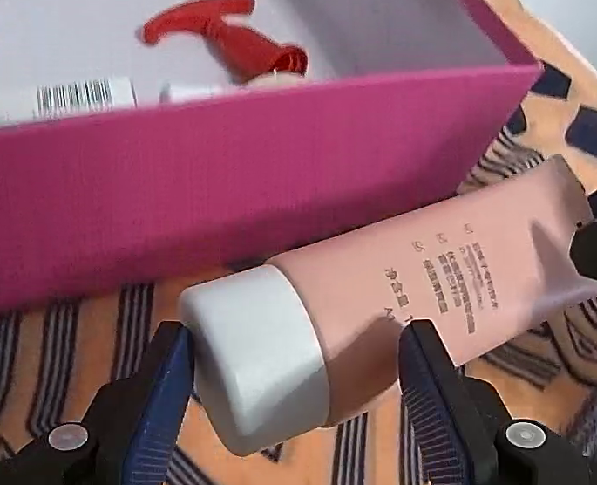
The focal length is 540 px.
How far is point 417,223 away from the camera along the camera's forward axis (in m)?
0.145

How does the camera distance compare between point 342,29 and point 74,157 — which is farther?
point 342,29

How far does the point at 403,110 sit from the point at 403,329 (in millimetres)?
106

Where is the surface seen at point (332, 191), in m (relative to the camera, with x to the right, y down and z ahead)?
(0.014, -0.021, 0.224)

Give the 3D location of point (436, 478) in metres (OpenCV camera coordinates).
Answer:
(0.025, 0.043, 0.089)

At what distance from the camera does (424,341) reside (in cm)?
10.8

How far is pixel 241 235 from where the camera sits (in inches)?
8.82

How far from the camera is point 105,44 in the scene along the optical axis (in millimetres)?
295

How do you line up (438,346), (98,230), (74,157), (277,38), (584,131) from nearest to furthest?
(438,346) < (74,157) < (98,230) < (277,38) < (584,131)

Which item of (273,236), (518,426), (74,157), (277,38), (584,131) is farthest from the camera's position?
(584,131)

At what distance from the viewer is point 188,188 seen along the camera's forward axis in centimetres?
17.9

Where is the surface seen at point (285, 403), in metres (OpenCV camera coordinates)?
(-0.003, 0.035, 0.112)

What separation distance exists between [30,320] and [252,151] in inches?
4.51

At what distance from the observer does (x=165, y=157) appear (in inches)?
6.31

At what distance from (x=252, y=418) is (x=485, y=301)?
2.86 inches

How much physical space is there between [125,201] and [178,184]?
0.019 metres

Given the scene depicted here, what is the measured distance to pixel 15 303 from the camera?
0.638 feet

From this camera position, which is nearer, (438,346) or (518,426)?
(518,426)

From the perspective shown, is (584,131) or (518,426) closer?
(518,426)

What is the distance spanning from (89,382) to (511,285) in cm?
15.6

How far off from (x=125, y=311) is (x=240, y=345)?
120mm

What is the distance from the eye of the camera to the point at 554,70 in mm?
408

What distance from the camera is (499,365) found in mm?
241
